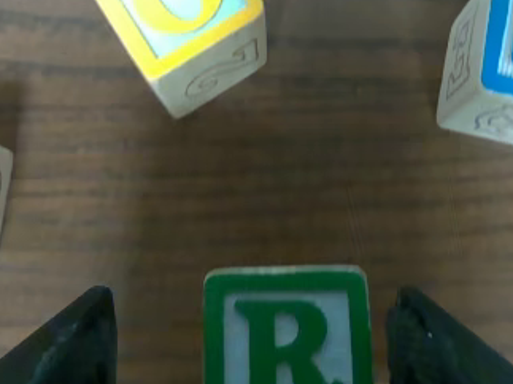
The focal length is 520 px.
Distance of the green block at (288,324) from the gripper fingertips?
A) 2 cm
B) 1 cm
B
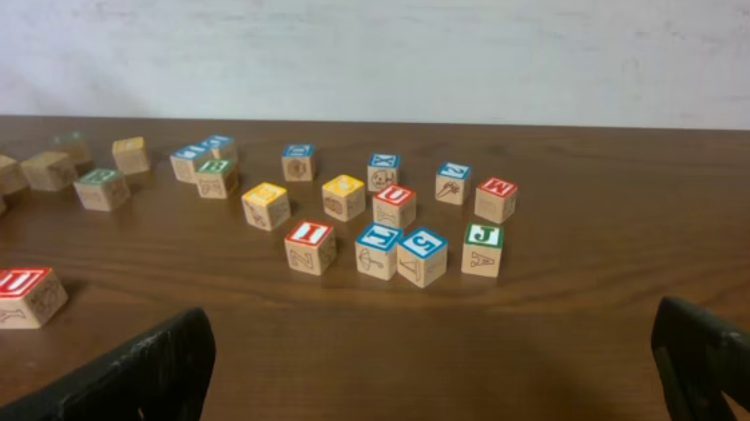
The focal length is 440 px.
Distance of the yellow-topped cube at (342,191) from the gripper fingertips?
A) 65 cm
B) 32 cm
B
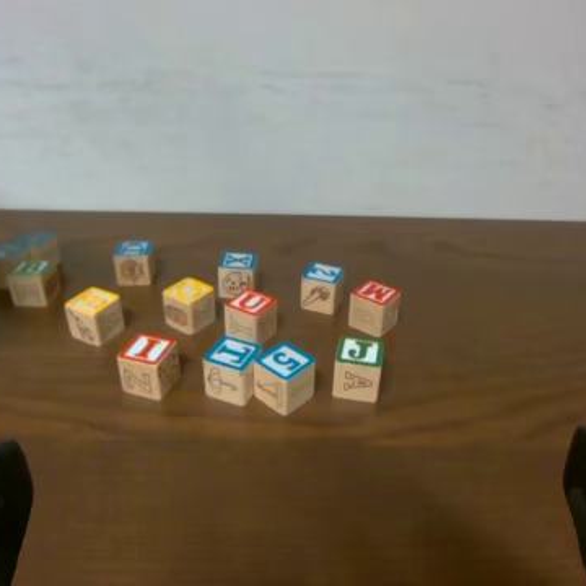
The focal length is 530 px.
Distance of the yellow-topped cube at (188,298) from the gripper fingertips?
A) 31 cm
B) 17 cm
A
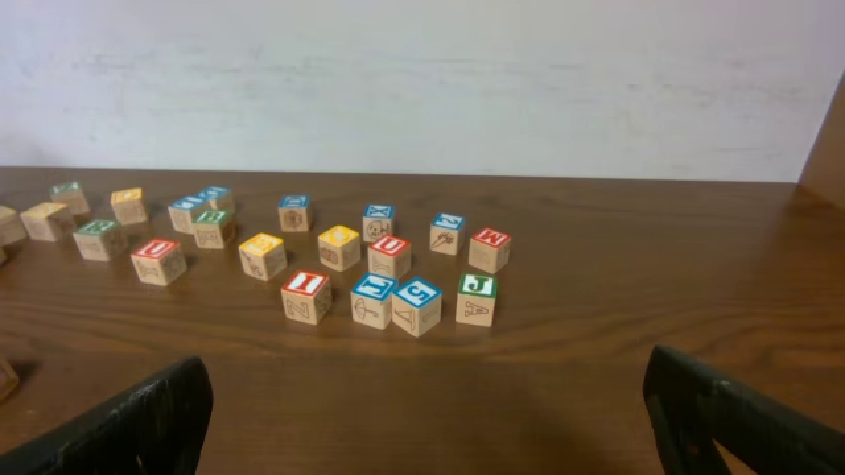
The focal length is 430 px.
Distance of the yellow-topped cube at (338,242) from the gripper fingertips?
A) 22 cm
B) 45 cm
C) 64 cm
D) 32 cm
D
